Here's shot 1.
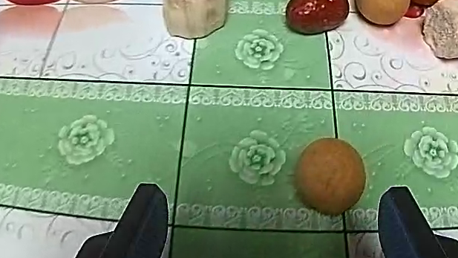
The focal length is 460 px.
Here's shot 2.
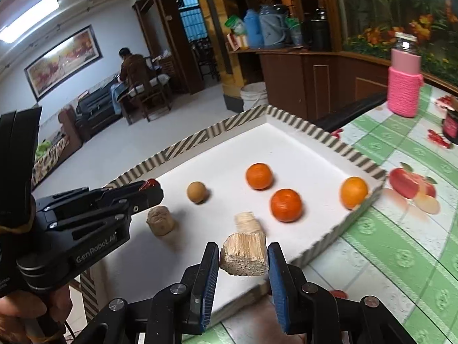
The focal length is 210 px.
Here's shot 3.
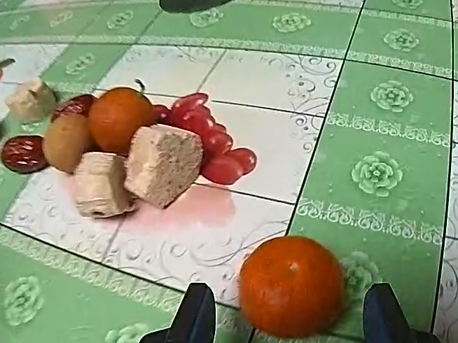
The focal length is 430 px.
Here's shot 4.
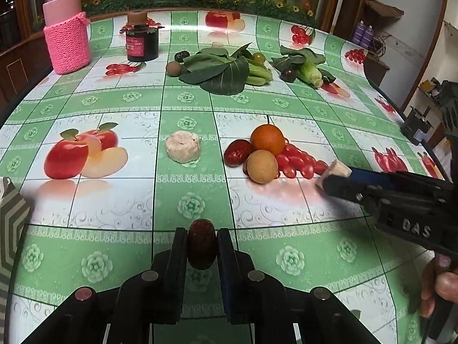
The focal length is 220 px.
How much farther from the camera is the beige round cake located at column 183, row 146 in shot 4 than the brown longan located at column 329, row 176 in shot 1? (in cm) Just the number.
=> 3.2
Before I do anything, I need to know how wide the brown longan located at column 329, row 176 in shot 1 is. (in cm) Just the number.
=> 2.4
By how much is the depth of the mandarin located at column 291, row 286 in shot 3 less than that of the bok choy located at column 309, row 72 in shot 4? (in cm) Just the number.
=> 18.0
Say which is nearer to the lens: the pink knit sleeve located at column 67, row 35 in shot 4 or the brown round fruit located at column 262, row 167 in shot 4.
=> brown round fruit
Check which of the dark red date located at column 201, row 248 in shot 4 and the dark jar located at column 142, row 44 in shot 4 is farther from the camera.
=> dark jar
